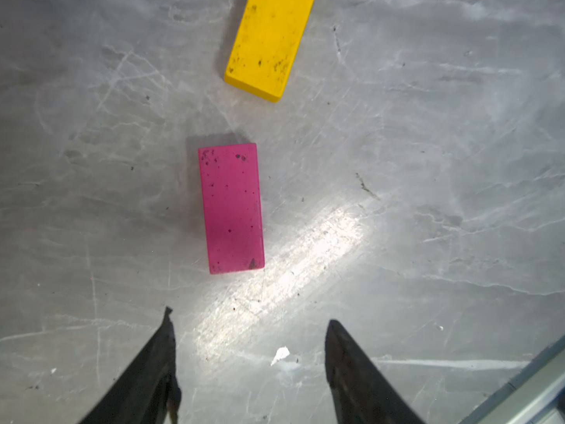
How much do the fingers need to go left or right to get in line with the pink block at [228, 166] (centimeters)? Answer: 1.2 left
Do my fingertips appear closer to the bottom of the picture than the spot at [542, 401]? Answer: no
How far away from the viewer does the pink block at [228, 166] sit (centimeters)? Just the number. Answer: 12.9
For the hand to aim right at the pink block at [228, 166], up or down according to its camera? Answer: up
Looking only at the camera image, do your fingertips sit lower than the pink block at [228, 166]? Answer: yes
